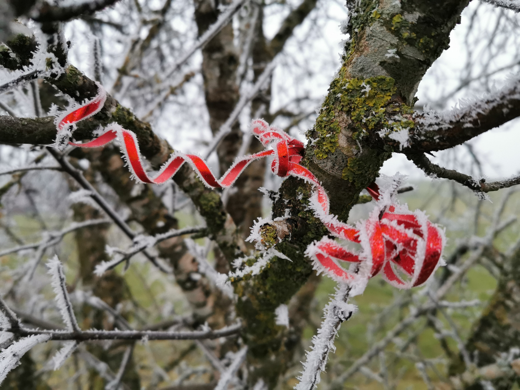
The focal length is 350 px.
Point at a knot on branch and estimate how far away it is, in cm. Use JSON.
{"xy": [275, 232], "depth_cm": 18.3}
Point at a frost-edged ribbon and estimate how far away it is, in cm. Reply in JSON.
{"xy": [376, 233], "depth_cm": 17.4}
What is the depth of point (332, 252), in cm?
17.7
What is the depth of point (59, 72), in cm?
17.5
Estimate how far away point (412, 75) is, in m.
0.181
